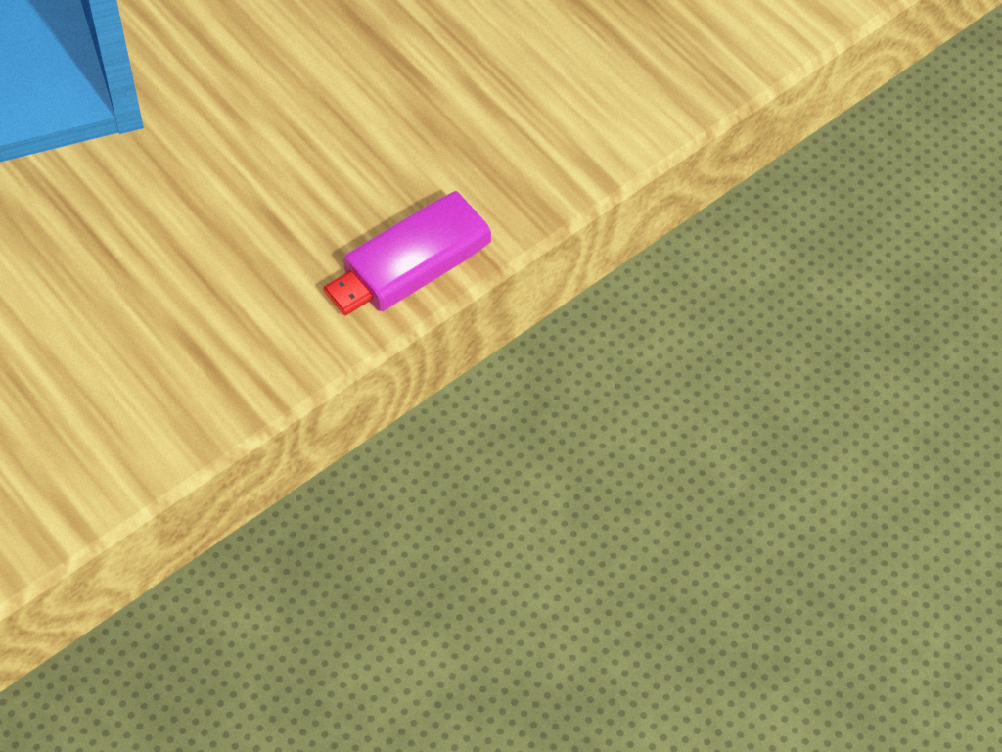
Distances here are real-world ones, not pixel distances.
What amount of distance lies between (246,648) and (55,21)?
32.90 inches

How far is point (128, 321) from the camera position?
0.450m

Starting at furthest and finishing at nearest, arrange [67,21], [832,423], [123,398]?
[832,423], [67,21], [123,398]

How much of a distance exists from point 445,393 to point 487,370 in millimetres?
31

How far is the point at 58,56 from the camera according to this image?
478mm

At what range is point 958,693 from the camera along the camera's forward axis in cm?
127.3

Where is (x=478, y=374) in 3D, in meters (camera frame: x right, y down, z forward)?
(-0.014, -0.001, 1.381)

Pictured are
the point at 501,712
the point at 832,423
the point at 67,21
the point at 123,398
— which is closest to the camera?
the point at 123,398

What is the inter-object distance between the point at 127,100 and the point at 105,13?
28 millimetres

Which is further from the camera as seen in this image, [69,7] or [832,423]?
[832,423]

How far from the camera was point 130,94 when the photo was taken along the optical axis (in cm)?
46.5

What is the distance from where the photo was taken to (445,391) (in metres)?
1.375

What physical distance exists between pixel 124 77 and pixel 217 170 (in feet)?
0.091

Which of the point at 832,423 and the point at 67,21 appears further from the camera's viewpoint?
the point at 832,423

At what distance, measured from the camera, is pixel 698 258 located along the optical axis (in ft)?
4.685

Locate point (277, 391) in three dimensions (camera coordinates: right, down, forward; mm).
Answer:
(-45, 3, 442)

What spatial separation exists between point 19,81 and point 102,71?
0.060ft

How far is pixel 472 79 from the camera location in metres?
0.483

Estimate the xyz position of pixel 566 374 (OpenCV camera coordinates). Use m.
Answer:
(0.041, -0.001, 1.382)

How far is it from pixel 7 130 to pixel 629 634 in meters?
0.867

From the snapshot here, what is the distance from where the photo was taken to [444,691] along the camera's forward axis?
4.168 feet

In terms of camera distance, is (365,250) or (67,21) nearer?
(365,250)

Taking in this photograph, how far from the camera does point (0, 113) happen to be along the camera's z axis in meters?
0.470
